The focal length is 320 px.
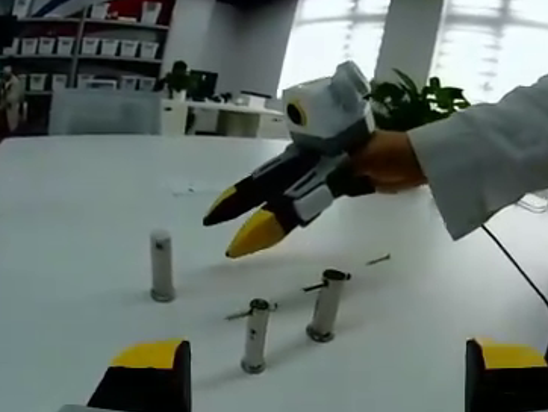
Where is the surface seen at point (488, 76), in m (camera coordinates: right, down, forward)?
(1.724, -1.088, 2.043)

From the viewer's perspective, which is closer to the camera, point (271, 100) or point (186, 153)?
point (186, 153)

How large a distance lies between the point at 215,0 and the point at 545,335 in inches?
235.90

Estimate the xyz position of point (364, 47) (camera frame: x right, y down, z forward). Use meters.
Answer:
(0.952, -1.772, 3.151)

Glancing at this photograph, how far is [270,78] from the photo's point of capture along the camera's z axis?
4511 mm

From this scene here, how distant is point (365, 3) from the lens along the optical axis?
3074 mm

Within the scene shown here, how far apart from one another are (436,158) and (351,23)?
147.43 inches

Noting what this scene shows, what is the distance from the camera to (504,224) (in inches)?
28.67

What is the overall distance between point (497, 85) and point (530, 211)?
1.61 metres

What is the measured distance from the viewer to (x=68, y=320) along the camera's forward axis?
0.23 m

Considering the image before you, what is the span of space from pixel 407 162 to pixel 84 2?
5.80 m

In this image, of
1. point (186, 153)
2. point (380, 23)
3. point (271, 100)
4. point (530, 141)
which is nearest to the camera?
point (530, 141)

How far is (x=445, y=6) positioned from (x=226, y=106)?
8.174ft

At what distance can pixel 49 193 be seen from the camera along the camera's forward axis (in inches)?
17.93

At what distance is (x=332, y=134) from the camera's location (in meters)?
0.27

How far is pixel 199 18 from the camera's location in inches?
186.03

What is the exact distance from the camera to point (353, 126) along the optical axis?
10.59 inches

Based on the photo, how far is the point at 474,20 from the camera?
6.729 ft

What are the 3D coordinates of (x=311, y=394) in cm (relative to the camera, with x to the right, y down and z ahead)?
(2.3, 13.9, 20.5)

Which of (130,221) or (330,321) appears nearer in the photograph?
(330,321)

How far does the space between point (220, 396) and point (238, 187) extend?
0.19 m

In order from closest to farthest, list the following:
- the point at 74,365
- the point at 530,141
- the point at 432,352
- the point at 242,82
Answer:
the point at 74,365, the point at 530,141, the point at 432,352, the point at 242,82

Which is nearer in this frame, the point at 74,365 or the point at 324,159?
the point at 74,365
